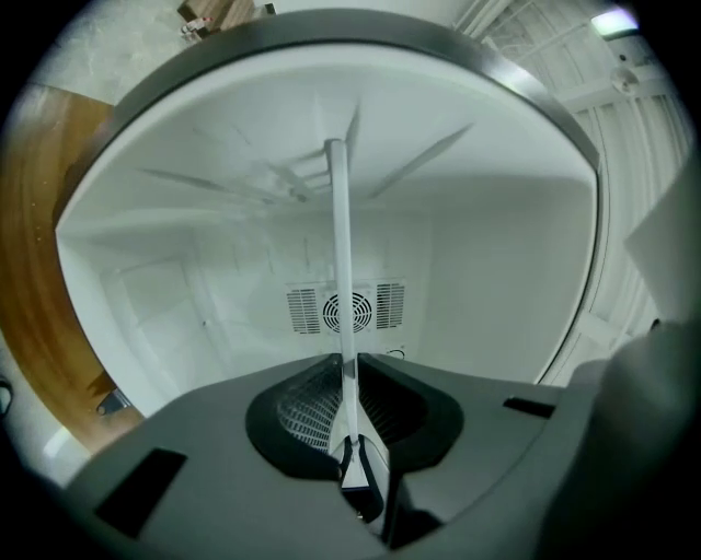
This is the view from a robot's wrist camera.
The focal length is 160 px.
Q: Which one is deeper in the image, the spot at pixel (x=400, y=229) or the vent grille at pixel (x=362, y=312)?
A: the vent grille at pixel (x=362, y=312)
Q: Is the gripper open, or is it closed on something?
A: The gripper appears to be closed on a slender rod.
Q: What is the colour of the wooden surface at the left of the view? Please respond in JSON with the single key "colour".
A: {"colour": "brown"}
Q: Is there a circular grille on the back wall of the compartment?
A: Yes, there is a circular grille on the back wall of the compartment.
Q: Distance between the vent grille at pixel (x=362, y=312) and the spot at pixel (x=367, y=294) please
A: 3.2 centimeters
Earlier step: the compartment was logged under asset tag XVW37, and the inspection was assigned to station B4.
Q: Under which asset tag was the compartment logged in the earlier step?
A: Asset tag XVW37
